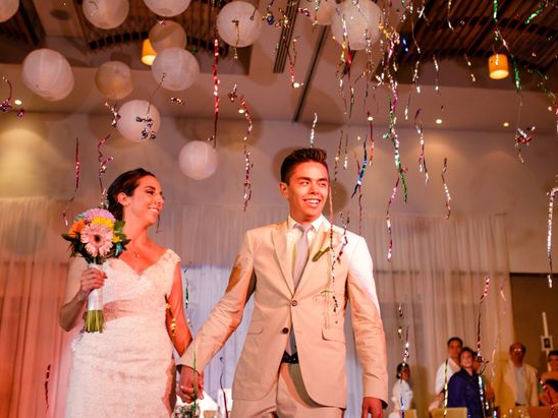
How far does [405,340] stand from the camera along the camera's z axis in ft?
30.1

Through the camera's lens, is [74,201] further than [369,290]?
Yes

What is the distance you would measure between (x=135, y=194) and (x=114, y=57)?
519 centimetres

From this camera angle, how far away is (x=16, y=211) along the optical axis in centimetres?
907

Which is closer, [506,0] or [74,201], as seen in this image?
[506,0]

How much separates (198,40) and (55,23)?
5.43ft

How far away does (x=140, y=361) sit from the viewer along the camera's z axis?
10.2ft

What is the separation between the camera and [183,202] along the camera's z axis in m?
9.39

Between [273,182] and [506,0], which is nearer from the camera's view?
[506,0]

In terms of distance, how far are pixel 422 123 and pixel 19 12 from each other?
5.65 meters

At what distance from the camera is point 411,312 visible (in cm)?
944

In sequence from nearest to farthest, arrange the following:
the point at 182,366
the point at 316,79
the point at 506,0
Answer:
the point at 182,366 → the point at 506,0 → the point at 316,79

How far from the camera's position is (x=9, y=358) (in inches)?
336

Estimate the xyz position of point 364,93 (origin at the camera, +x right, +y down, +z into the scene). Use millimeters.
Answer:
(1100, -1502, 8807)

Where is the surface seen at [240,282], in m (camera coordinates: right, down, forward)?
(-0.17, 0.32, 2.97)

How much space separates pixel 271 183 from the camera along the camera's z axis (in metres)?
9.70

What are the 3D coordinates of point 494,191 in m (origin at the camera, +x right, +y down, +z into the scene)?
(3.21, -0.26, 10.12)

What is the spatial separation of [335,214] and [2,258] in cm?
449

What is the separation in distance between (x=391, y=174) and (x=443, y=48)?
2.17 m

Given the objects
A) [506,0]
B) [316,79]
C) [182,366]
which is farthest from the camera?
[316,79]

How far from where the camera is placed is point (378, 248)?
31.8 ft

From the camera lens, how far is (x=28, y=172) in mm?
9320

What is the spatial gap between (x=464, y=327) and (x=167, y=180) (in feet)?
15.1
